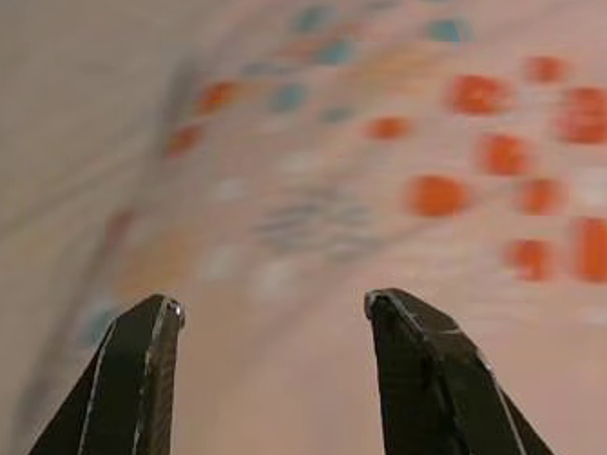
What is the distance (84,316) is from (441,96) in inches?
9.33

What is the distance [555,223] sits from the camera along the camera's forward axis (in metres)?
0.363

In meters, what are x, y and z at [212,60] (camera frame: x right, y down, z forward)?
(-0.070, -0.126, 0.550)

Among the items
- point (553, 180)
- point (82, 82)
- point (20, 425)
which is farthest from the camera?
point (82, 82)

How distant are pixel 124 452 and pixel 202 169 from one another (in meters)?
0.366

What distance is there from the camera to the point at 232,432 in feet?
1.041

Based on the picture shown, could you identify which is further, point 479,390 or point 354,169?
point 354,169

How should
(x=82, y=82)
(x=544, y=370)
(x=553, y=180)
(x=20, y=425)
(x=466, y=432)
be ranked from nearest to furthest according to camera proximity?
(x=466, y=432)
(x=544, y=370)
(x=553, y=180)
(x=20, y=425)
(x=82, y=82)

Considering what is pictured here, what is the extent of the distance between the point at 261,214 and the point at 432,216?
0.088m

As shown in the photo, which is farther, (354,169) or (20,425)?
(20,425)

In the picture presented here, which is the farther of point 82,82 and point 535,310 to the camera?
point 82,82

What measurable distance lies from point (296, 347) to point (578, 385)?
0.122m

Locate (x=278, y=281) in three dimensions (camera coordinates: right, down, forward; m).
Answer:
(-0.013, 0.028, 0.357)

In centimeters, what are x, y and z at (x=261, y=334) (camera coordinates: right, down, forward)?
(-2.1, 5.2, 34.1)

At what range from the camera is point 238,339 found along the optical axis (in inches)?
13.49

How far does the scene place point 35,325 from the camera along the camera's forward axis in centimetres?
53.9

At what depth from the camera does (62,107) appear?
28.21 inches

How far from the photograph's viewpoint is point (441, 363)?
0.087 m

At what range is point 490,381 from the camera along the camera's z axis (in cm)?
8.5

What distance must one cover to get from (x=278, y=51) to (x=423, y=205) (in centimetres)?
18.7

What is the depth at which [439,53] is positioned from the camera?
17.49 inches

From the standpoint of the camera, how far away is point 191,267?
379mm

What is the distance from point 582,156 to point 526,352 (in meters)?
0.120
